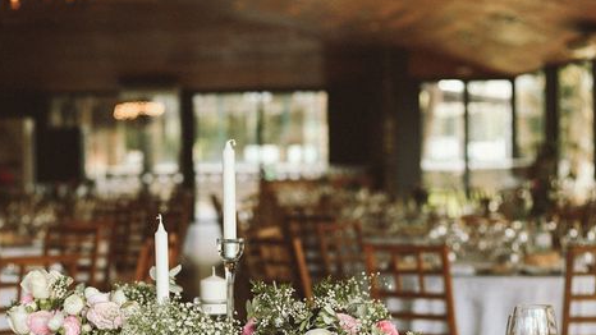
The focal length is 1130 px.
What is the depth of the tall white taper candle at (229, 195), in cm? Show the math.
Edges: (230, 139), (229, 239)
Actual size ≈ 18.4 cm
Size in pixels = √((230 − 229)² + (239 − 139)²) = 100 px
Depth = focal length × actual size / size in pixels = 1130 × 18.4 / 100 = 207.9 cm
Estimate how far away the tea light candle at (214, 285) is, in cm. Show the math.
Edges: (213, 266), (213, 303)
Actual size ≈ 7.0 cm
Size in pixels = 303 − 266 = 37 px
Depth = focal length × actual size / size in pixels = 1130 × 7.0 / 37 = 213.8 cm
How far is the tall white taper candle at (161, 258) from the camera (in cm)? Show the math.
Edges: (161, 215), (162, 302)
Actual size ≈ 16.2 cm
Size in pixels = √((162 − 161)² + (302 − 215)²) = 87 px
Depth = focal length × actual size / size in pixels = 1130 × 16.2 / 87 = 210.4 cm
